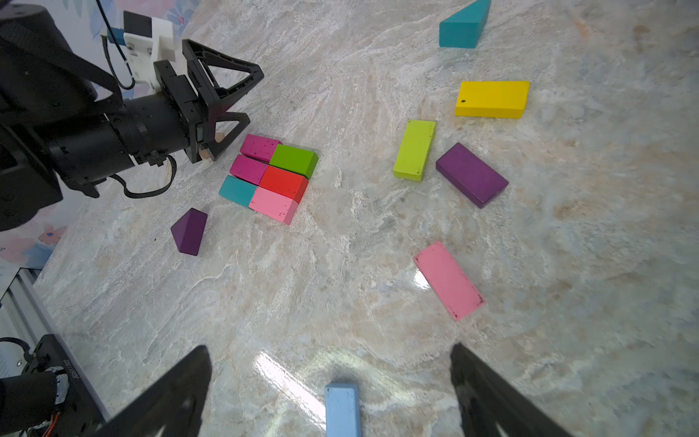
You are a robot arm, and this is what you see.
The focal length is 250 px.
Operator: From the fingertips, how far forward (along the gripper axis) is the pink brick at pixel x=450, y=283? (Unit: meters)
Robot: 0.106
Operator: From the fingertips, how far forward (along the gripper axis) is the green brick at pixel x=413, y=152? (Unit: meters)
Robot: 0.200
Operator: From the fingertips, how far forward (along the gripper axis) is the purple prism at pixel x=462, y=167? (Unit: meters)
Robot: 0.173
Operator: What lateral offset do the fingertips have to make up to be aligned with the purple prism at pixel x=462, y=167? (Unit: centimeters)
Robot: 12.3 right
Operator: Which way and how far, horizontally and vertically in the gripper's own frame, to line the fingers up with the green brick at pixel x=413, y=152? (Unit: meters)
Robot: 0.082 right, 0.030 up
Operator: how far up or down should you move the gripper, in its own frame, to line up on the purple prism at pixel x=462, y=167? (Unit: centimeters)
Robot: 2.3 up
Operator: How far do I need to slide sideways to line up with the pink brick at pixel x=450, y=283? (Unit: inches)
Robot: 3.9 right
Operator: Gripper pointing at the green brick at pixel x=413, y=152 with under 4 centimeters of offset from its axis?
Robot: No.
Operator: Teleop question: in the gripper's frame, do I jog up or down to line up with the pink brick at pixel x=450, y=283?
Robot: down
